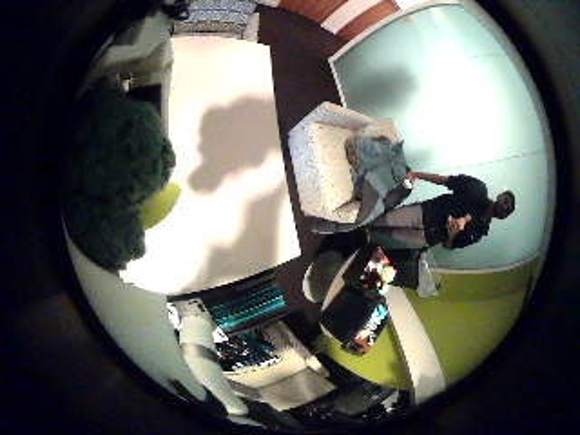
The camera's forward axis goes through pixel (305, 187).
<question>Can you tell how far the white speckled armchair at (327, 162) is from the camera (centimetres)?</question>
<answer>I'd estimate 93.9 cm.</answer>
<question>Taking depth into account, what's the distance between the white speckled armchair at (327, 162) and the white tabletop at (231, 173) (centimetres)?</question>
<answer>Just about 73.2 cm.</answer>
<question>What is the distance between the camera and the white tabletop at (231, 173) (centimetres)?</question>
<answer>29.8 cm.</answer>
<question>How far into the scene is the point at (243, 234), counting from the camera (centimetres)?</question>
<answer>About 29.7 cm from the camera.</answer>
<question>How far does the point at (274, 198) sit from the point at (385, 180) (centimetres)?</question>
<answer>It comes to 98.4 cm.</answer>
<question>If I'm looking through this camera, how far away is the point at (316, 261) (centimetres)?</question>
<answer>About 127.4 cm from the camera.</answer>
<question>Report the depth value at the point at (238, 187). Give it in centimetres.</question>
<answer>I'd estimate 30.4 cm.</answer>
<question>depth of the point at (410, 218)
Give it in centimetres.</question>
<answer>The point at (410, 218) sits about 88.9 cm away.</answer>
